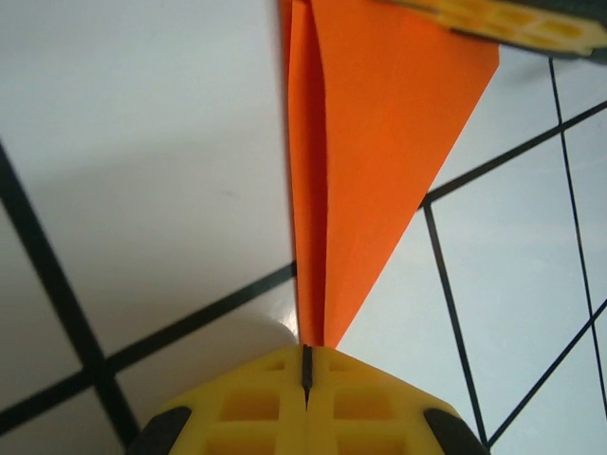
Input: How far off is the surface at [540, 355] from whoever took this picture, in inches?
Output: 6.4 inches.
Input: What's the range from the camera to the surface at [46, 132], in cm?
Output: 6.6 centimetres.
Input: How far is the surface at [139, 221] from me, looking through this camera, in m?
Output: 0.075 metres.
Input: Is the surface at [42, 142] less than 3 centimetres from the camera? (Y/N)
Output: N.
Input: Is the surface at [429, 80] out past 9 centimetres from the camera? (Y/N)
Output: Y.
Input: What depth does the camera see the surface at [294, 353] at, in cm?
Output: 8.7 centimetres.
